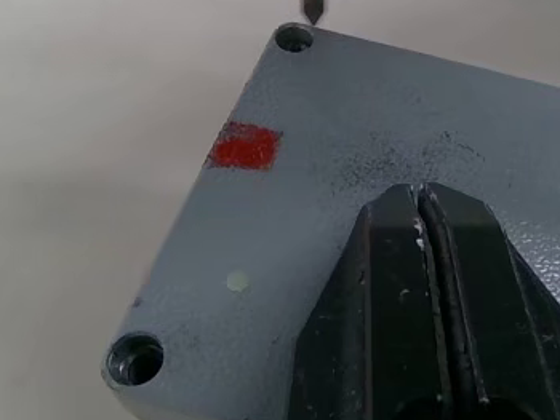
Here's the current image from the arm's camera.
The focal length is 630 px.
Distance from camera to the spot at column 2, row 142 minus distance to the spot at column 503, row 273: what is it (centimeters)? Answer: 10.3
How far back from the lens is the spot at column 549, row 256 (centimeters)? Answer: 9.4
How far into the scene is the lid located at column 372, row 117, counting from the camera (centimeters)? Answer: 10.8
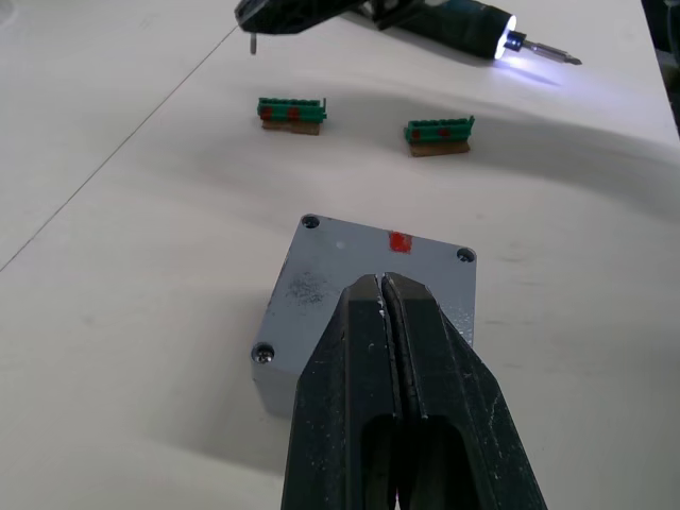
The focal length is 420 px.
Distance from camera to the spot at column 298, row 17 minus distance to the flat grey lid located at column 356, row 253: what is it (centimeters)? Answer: 5.3
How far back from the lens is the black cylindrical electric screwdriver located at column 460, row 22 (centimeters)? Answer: 34.9
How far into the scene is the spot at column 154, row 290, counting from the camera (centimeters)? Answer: 20.7
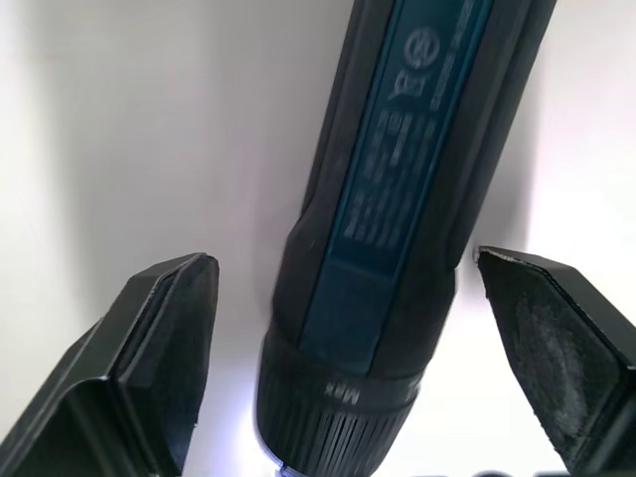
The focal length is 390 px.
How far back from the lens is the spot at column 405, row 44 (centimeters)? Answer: 6.9
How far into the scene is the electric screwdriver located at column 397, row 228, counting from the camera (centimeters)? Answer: 7.5
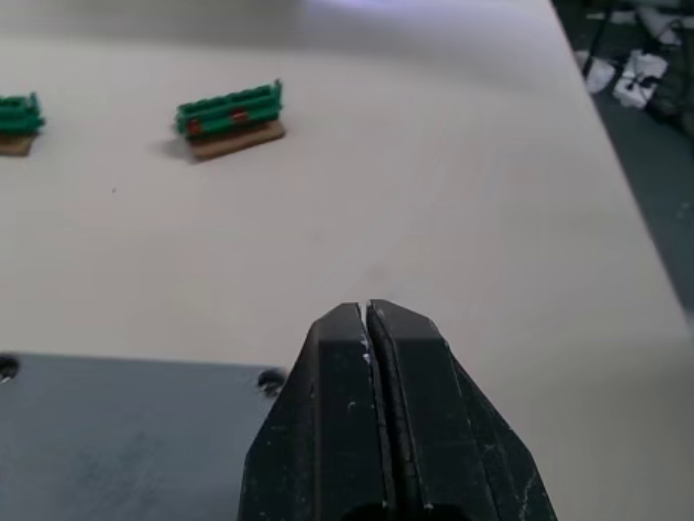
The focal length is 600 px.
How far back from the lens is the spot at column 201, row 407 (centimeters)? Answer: 12.4
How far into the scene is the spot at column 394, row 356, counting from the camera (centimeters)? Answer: 7.5
